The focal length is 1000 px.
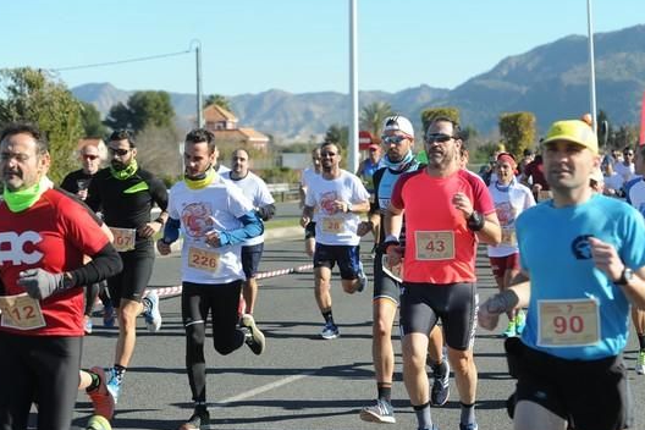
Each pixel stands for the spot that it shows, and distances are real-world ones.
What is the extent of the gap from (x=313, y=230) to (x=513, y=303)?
850cm

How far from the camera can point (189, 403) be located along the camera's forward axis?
786cm

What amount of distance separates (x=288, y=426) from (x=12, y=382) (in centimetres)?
268

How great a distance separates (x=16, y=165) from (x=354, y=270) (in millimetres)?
6690

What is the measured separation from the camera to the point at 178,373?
9110mm

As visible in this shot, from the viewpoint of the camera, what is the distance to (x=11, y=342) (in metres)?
4.95

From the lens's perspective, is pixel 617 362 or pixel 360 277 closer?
pixel 617 362

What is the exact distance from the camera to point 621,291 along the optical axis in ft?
13.5

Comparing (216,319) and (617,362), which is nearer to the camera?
(617,362)

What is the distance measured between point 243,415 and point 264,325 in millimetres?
4562

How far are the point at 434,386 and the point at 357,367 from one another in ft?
5.47

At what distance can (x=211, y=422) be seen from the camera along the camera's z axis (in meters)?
7.25

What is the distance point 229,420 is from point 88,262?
2520mm

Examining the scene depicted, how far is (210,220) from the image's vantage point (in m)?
7.53

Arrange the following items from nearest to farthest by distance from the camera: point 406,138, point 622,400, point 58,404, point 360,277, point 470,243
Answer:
point 622,400 → point 58,404 → point 470,243 → point 406,138 → point 360,277

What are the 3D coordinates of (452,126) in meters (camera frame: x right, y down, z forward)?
(0.83, -0.57, 6.40)

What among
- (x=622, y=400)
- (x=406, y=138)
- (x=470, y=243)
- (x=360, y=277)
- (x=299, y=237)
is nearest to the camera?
(x=622, y=400)

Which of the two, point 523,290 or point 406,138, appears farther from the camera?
point 406,138

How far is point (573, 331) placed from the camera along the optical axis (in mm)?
4087

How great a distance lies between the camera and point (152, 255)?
8.56 metres

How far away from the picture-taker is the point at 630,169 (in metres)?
20.7

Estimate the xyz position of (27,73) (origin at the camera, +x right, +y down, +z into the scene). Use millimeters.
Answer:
(-9043, -4322, 30761)

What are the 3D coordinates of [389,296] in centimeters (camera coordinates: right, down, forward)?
(49, 60, 732)
